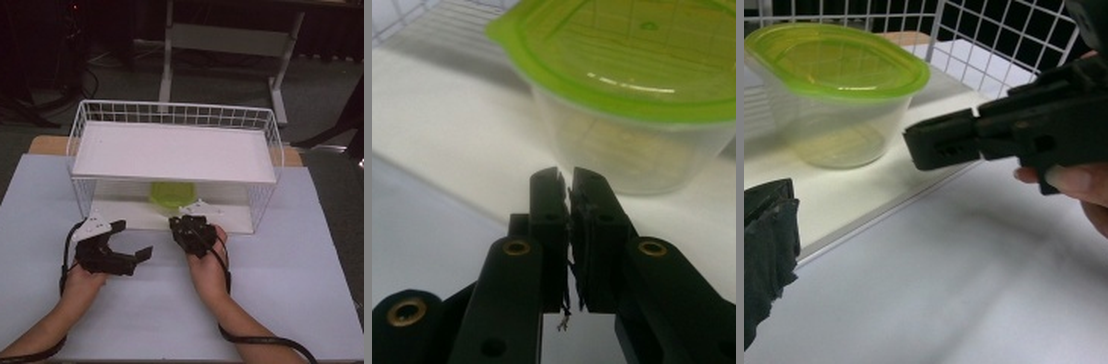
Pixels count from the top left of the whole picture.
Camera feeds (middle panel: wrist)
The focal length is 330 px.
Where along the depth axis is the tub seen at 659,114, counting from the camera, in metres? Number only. 0.093
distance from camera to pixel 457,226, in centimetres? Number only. 15.8
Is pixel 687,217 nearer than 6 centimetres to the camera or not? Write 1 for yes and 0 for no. 0
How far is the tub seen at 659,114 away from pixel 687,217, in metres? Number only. 0.066
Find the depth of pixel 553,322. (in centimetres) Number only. 12.9
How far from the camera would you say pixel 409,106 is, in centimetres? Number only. 19.0
